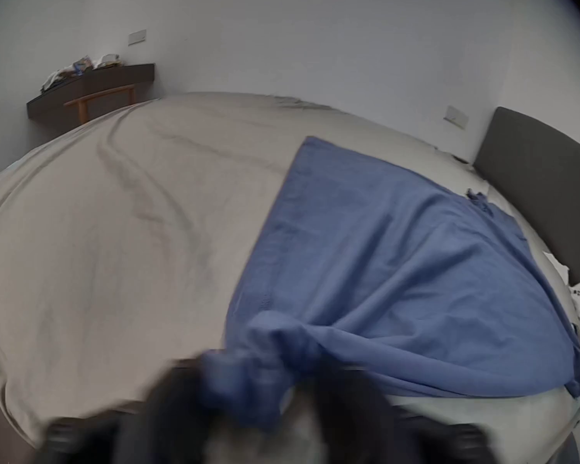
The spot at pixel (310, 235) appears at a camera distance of 194 millimeters.
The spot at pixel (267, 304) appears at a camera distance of 132 millimeters.
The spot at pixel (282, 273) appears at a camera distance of 155 millimeters.
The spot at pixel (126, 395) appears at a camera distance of 69 millimeters.
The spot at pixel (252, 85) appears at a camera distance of 1162 millimeters.
